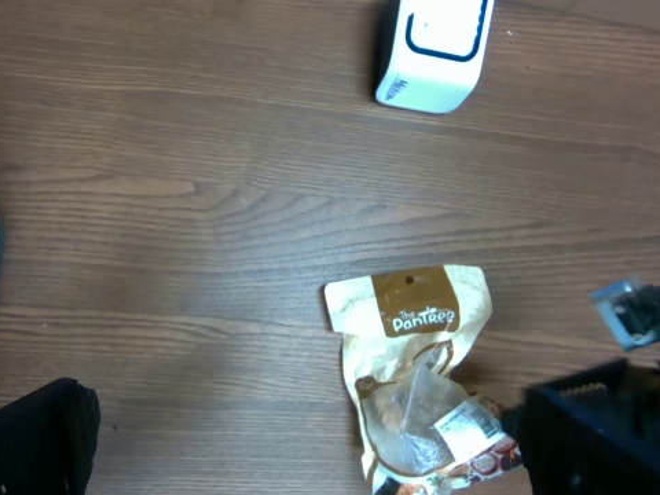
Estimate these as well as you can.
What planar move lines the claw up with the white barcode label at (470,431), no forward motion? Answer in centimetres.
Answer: right by 14 and down by 22
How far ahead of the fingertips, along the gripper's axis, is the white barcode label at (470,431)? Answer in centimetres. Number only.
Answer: 19
